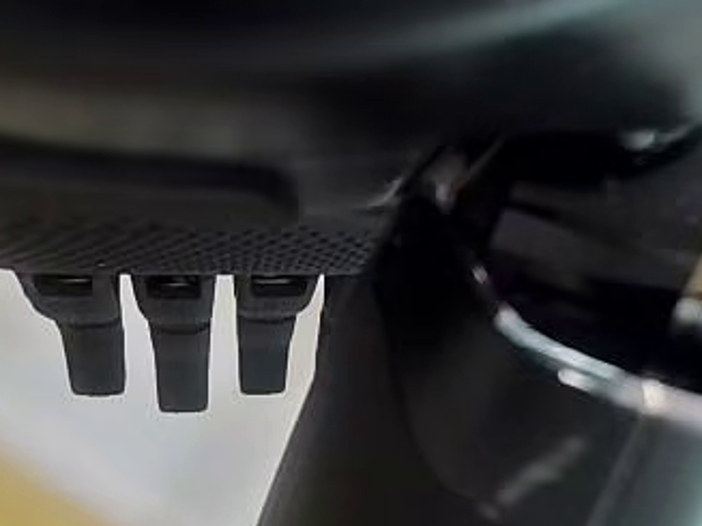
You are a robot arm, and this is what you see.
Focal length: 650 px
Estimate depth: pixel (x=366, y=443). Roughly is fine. 6 centimeters
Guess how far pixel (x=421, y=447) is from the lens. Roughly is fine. 6 centimeters
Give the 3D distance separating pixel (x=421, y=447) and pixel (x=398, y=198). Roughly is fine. 2 centimeters
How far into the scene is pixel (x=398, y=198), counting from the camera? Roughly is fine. 6 centimeters
